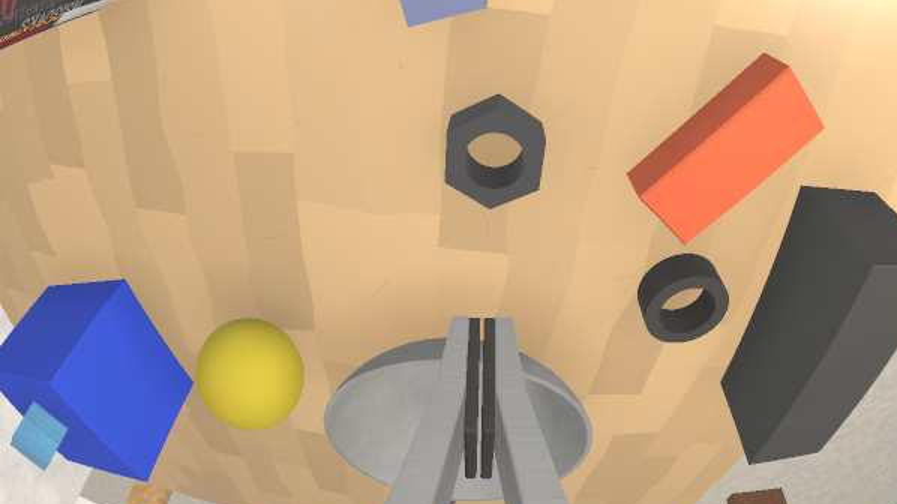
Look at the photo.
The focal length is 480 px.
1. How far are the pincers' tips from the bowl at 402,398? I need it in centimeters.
21.0 centimeters
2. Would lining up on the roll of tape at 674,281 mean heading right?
yes
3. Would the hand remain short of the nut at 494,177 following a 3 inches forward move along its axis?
yes
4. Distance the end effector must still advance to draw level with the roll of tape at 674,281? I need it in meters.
0.094 meters
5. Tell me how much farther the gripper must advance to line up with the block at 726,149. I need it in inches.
3.5 inches
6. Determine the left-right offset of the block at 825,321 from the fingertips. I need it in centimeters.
16.1 centimeters right
